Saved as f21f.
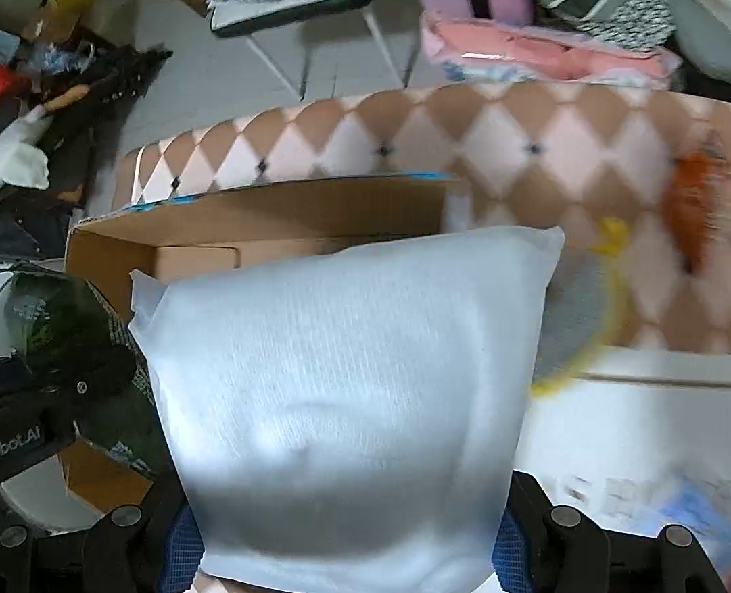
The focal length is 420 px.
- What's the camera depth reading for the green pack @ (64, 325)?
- ~142 mm
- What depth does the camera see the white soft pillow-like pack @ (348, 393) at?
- ~83 mm
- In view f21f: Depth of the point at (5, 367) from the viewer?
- ~135 mm
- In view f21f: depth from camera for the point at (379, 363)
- ~83 mm
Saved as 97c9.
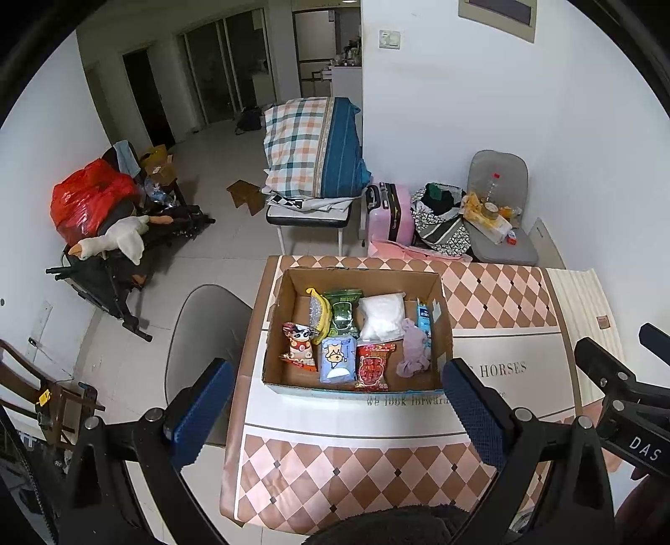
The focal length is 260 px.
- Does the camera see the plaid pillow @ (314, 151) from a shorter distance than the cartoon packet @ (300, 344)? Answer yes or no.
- no
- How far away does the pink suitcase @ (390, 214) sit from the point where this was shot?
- ~1156 mm
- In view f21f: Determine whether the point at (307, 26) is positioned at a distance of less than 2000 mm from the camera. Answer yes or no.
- yes
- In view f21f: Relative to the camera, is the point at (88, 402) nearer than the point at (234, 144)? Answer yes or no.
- yes
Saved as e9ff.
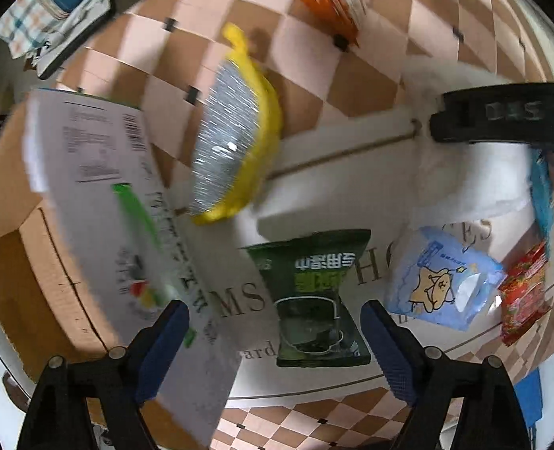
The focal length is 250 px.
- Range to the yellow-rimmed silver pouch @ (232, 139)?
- ~132 mm
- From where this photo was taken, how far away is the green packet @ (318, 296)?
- ~141 mm
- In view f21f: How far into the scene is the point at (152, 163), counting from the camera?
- ~435 mm
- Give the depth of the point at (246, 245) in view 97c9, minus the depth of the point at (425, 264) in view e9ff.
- 1620 mm
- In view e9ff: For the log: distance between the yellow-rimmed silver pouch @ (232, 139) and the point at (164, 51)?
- ~116 mm
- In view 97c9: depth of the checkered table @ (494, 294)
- ~613 mm
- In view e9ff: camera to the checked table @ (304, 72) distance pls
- ~144 mm
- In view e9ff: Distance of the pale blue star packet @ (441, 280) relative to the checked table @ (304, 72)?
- ~174 mm
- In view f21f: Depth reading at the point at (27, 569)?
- ~46 mm
